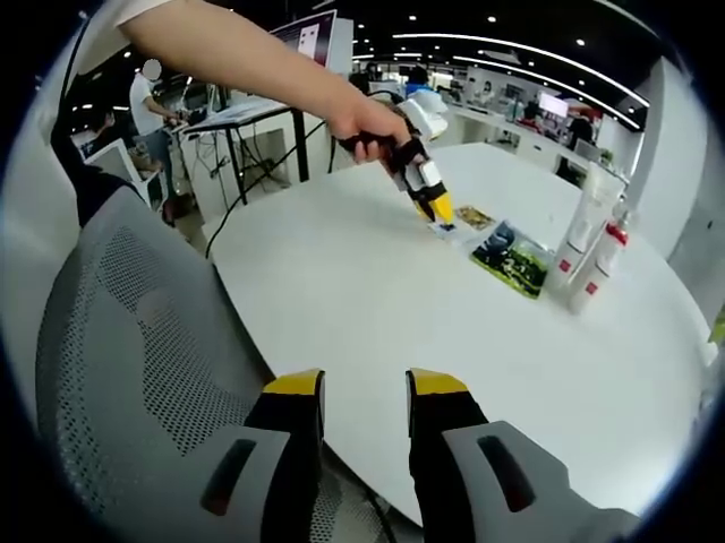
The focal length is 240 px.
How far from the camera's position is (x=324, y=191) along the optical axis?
17.65 inches

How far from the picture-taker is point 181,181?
182.3 cm

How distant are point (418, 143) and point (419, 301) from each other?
0.195m

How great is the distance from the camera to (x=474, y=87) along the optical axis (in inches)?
149.52

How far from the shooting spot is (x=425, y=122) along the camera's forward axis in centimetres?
25.5

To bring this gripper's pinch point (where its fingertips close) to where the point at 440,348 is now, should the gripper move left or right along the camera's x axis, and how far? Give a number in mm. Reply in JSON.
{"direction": "right", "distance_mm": 63}

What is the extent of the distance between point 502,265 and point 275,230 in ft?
1.132

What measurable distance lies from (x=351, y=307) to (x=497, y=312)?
0.172 m

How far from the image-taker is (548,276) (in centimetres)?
26.3

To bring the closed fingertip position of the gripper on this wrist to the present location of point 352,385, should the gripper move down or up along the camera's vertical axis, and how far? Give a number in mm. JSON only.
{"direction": "down", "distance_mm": 48}

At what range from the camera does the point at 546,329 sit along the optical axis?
8.95 inches

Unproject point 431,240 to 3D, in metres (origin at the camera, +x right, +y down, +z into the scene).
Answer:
(0.098, -0.040, 0.345)

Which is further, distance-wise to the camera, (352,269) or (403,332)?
(352,269)

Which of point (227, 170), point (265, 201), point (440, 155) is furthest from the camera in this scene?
point (227, 170)

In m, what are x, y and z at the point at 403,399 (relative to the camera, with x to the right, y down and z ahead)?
(0.034, 0.115, 0.183)

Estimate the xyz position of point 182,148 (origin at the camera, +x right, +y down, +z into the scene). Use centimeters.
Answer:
(-124.8, -81.6, 113.8)

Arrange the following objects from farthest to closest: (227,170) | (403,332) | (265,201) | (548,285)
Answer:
(227,170) → (265,201) → (548,285) → (403,332)

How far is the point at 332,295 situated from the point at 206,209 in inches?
70.75

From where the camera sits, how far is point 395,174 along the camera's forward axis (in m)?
0.321

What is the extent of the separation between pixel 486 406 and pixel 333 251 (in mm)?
261

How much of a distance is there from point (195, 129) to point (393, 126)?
0.505 metres

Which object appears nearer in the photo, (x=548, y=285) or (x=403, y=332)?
(x=403, y=332)

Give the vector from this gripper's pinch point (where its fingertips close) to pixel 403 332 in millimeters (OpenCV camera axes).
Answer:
(28, 10, 107)

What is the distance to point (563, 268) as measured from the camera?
0.234 meters

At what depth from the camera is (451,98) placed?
12.138ft

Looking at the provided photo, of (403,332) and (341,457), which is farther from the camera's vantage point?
(403,332)

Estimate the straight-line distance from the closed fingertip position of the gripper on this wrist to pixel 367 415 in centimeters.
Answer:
8.3
